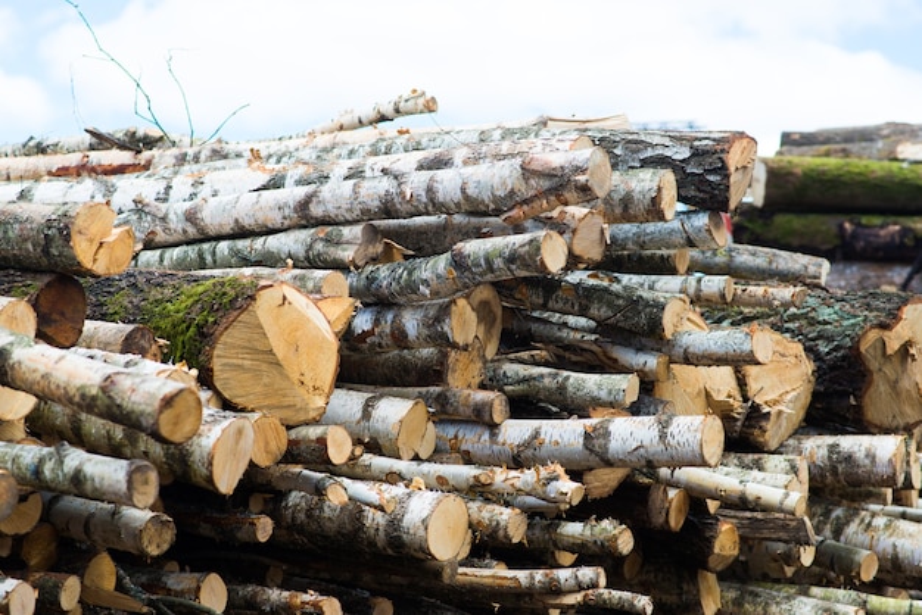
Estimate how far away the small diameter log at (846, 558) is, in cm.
698.8
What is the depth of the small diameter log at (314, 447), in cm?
489.8
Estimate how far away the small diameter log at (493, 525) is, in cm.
517.6
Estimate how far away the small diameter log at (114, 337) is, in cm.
494.9
